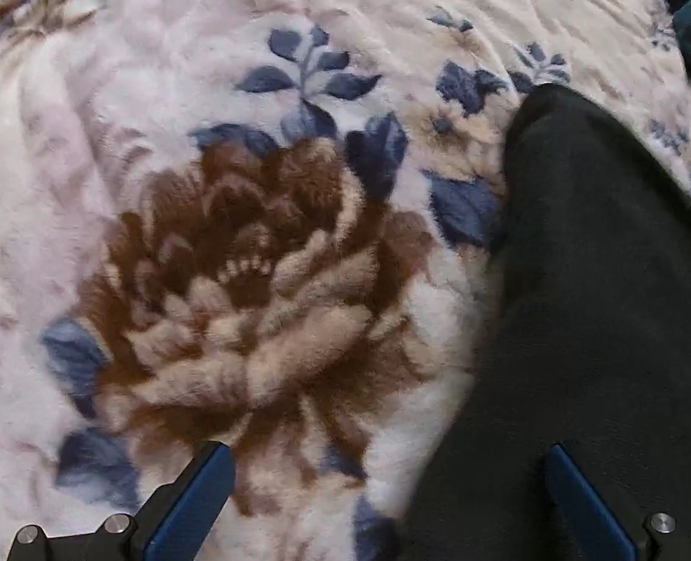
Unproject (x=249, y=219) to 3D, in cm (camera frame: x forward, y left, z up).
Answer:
(14.6, 3.9, 2.5)

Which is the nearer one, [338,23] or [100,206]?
[100,206]

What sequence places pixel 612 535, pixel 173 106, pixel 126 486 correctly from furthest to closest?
1. pixel 173 106
2. pixel 126 486
3. pixel 612 535

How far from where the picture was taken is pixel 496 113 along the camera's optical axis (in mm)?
188

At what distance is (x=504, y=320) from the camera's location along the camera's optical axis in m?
0.149

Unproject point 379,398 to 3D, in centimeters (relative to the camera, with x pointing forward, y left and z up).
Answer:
(14.1, -1.3, -4.6)

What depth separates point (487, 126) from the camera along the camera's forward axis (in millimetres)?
184

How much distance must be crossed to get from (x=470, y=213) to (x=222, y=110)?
125 mm

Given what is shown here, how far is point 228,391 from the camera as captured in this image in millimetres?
130

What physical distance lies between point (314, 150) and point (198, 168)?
0.166 ft

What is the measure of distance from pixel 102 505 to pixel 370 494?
0.114 meters

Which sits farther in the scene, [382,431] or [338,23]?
[338,23]

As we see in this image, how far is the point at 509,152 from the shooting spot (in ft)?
0.588

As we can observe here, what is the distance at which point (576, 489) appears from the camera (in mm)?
75

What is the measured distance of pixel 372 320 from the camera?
5.78 inches

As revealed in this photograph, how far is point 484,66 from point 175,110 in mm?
176

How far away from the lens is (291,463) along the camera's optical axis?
0.421 ft
